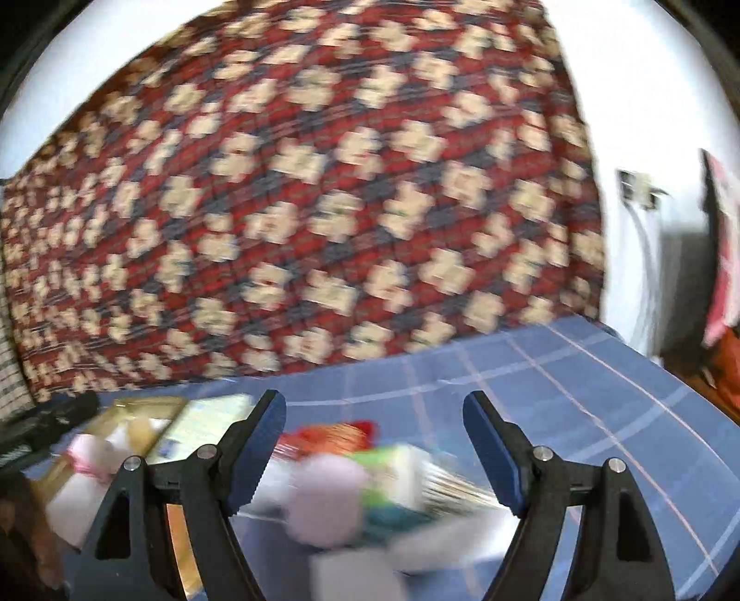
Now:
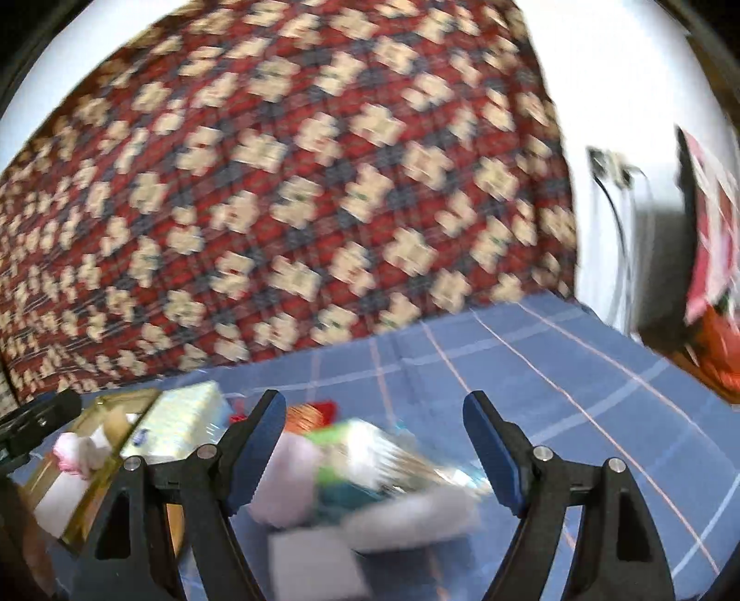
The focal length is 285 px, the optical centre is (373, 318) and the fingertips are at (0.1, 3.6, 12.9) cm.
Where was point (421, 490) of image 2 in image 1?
[464, 511]
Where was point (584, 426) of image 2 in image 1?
[611, 451]
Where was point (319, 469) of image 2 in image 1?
[365, 492]
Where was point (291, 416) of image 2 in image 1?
[329, 435]
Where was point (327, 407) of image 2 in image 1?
[366, 426]
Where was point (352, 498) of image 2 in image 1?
[399, 520]
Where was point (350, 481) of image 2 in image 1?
[398, 503]
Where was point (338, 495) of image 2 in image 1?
[385, 518]
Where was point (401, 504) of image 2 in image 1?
[449, 526]
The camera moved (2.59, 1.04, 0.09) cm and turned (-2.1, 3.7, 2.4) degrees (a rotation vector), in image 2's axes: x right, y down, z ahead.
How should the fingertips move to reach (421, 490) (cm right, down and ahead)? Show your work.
In image 1: (464, 511)
Lens distortion: too large to triangulate
Depth by eye ≈ 16.5 cm
Right of the camera ≈ 3.3 cm
Down from the camera ≈ 11.6 cm
Offset = (right, down, depth) − fingertips = (3.3, 11.6, 16.5) − (0.1, 3.6, 12.9) = (3.2, 8.0, 3.6) cm
Between the fingers? no
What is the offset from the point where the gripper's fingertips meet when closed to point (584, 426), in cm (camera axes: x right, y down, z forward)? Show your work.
In image 1: (611, 451)
Lens distortion: too large to triangulate
Depth by eye ≈ 19.6 cm
Right of the camera ≈ 19.7 cm
Down from the camera ≈ 10.0 cm
Offset = (right, down, depth) − fingertips = (19.7, 10.0, 19.6) − (0.1, 3.6, 12.9) = (19.6, 6.4, 6.7) cm
Between the fingers? no
